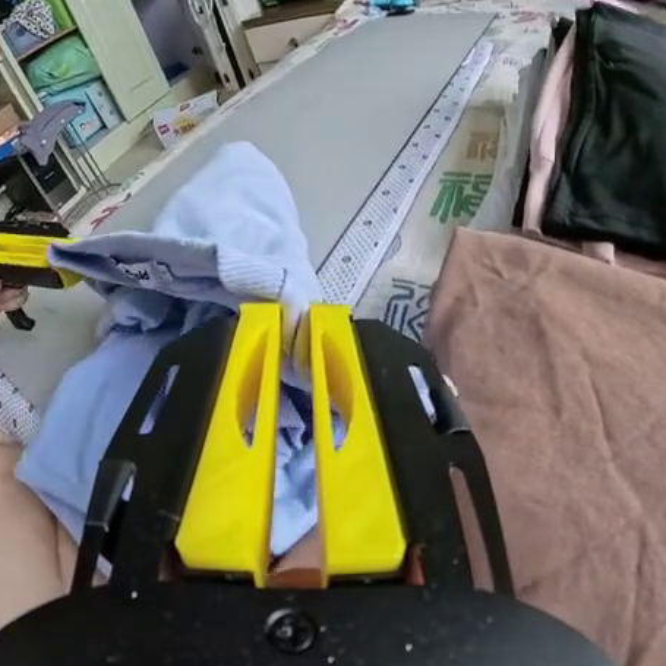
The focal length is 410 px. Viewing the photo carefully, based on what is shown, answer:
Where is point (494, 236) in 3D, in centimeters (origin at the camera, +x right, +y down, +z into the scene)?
(14.7, -8.6, 35.5)

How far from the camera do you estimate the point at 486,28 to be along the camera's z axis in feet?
3.41

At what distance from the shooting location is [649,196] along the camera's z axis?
1.024 feet

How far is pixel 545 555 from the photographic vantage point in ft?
0.68

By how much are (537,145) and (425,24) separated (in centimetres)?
112.9

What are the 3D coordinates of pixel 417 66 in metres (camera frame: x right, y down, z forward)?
(0.222, -0.646, 0.879)

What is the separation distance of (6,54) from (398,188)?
8.054 ft

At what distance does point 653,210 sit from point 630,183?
35 millimetres

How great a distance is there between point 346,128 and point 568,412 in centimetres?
64.2

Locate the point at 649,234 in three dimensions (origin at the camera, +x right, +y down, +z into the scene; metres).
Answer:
(0.290, -0.084, 0.310)

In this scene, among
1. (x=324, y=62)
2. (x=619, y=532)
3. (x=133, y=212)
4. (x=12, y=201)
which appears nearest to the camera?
(x=619, y=532)

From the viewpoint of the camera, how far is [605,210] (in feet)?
1.10

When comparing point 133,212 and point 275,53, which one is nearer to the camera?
point 133,212

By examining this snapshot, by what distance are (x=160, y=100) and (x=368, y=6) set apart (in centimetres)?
181.0

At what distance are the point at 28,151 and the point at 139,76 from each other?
1133 millimetres

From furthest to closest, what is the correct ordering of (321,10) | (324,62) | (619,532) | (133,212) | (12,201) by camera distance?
(12,201) → (321,10) → (324,62) → (133,212) → (619,532)

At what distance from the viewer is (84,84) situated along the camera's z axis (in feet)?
6.74

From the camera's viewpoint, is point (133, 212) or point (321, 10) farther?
point (321, 10)

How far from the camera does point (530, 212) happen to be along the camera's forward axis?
377mm

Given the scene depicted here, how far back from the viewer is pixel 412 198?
548mm

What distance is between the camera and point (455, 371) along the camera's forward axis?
0.995 feet

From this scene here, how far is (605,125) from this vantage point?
1.169 feet

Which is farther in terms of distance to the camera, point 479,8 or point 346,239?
point 479,8
